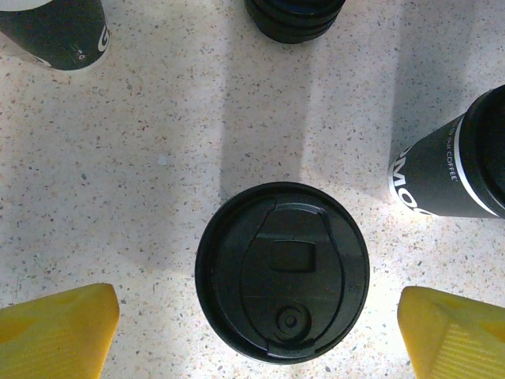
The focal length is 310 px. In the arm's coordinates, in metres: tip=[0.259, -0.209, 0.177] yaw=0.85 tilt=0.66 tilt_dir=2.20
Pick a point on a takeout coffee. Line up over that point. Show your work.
Takeout coffee: at (282, 271)
Spot straight below the gripper: (240, 283)
Error right in the image ≈ 0.019 m
Error up in the image ≈ 0.004 m
Image right, in the arm's axes = (cos(yaw), sin(yaw)) = (cos(0.85), sin(0.85)) = (0.660, 0.751)
Image up, in the arm's axes = (-sin(yaw), cos(yaw)) = (-0.751, 0.660)
Move = error right × image right + error up × image up = 0.019 × (0.660, 0.751) + 0.004 × (-0.751, 0.660) = (0.010, 0.017) m
New position = tip + move = (0.259, -0.209) + (0.010, 0.017) = (0.269, -0.192) m
Length of the move = √(0.010² + 0.017²) = 0.01972 m
Lined up to begin with (within 0.02 m)? 0.01972 < 0.02, so yes
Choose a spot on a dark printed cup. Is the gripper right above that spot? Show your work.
Dark printed cup: at (442, 169)
Spot straight below the gripper: (240, 283)
Error right in the image ≈ 0.137 m
Error up in the image ≈ 0.066 m
Image right, in the arm's axes = (cos(yaw), sin(yaw)) = (cos(0.85), sin(0.85)) = (0.660, 0.751)
Image up, in the arm's axes = (-sin(yaw), cos(yaw)) = (-0.751, 0.660)
Move = error right × image right + error up × image up = 0.137 × (0.660, 0.751) + 0.066 × (-0.751, 0.660) = (0.041, 0.146) m
New position = tip + move = (0.259, -0.209) + (0.041, 0.146) = (0.300, -0.063) m
Length of the move = √(0.041² + 0.146²) = 0.152 m
Lined up (within 0.02 m)? 0.152 ≥ 0.02, so no
